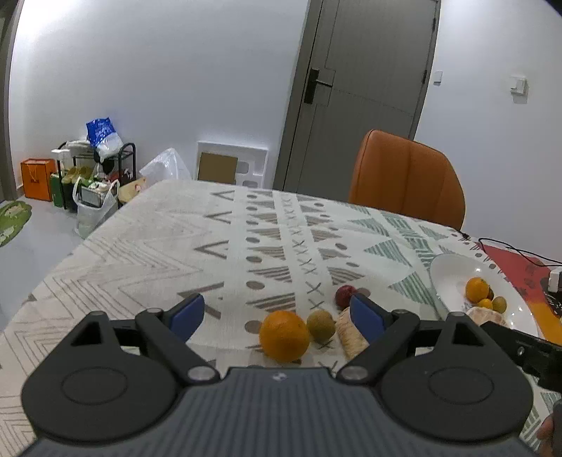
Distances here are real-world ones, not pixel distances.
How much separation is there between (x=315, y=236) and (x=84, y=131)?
202.4cm

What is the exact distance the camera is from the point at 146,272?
251 millimetres

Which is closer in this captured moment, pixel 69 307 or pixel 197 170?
pixel 69 307

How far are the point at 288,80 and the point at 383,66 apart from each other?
644 millimetres

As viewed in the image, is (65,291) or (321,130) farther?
(321,130)

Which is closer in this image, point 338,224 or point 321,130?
point 338,224

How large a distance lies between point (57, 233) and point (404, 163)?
202.8 centimetres

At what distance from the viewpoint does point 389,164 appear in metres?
0.731

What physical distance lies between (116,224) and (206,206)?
0.148 m

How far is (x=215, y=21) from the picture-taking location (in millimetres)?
1185

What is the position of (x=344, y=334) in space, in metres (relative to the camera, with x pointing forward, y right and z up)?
(0.229, 0.061, -0.094)

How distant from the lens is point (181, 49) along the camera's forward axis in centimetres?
126.7

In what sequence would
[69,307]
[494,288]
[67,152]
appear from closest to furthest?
[69,307] < [494,288] < [67,152]

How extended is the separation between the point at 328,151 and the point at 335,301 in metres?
1.537

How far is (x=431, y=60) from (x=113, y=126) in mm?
2284

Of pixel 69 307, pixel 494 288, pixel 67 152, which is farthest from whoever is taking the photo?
pixel 67 152

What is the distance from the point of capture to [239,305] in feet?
0.787

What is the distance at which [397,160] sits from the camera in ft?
2.445

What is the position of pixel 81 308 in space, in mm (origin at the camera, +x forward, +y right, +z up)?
(187, -186, -70)

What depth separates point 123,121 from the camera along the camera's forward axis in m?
1.468

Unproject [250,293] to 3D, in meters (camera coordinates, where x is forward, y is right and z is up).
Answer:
(0.253, -0.028, -0.058)

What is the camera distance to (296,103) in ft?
4.882

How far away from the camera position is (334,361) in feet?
0.680
